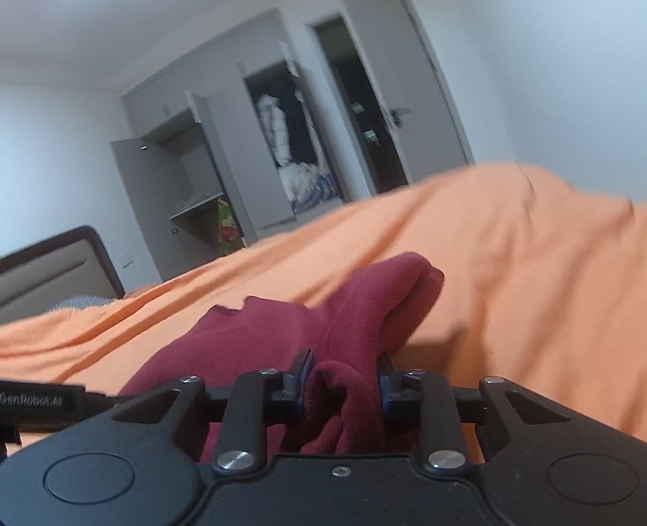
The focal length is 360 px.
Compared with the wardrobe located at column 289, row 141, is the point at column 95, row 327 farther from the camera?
No.
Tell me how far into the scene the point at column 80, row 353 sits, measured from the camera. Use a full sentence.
The distance between the lens and the point at column 80, row 353 is 0.618m.
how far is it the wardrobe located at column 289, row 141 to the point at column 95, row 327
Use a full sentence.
The Euclidean distance from the wardrobe located at column 289, row 141 to the point at column 95, row 327 measures 2.623m.
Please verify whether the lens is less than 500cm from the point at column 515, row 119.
Yes.
